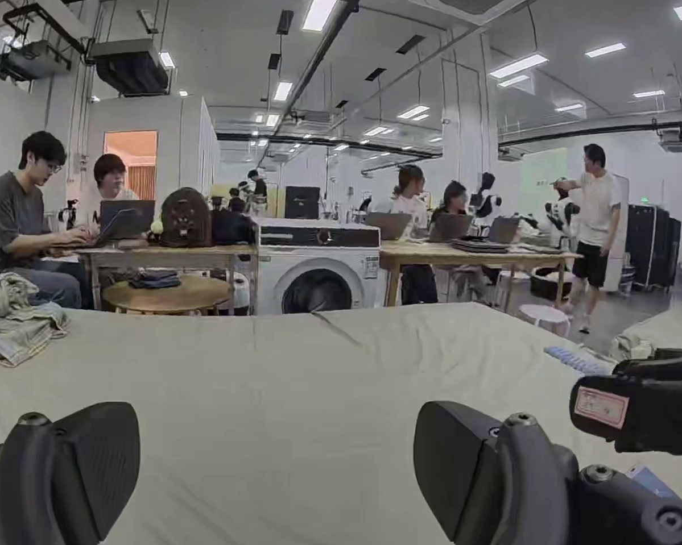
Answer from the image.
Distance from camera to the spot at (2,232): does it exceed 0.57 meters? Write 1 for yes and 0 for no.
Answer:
1
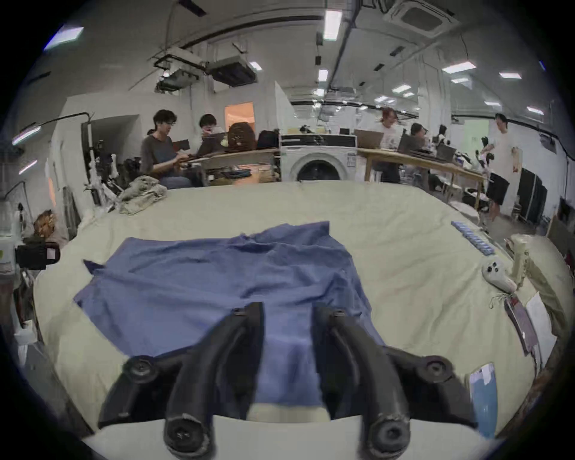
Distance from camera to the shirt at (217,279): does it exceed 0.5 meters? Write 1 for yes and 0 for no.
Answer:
0
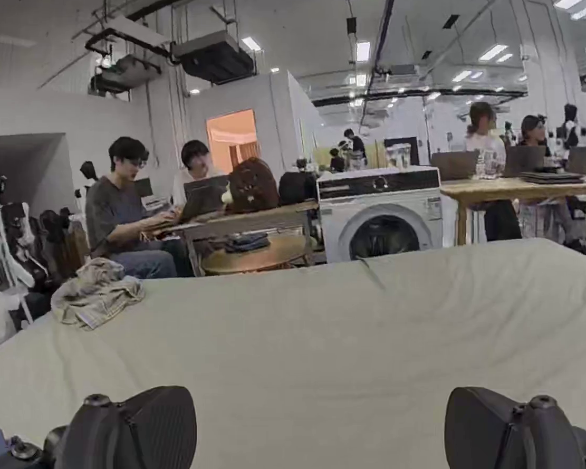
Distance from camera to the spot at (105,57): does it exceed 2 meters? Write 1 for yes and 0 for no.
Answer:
1
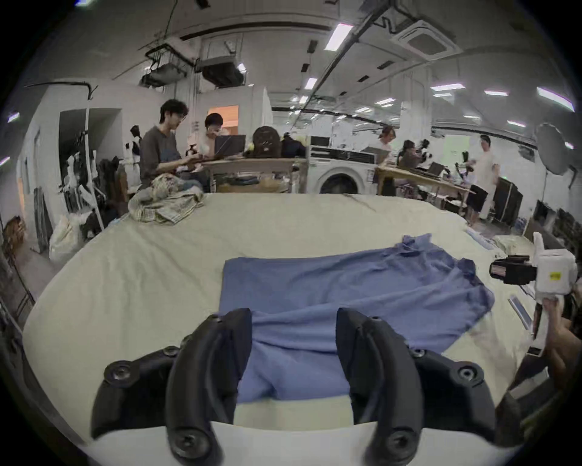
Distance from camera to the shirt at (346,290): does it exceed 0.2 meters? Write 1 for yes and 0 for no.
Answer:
1
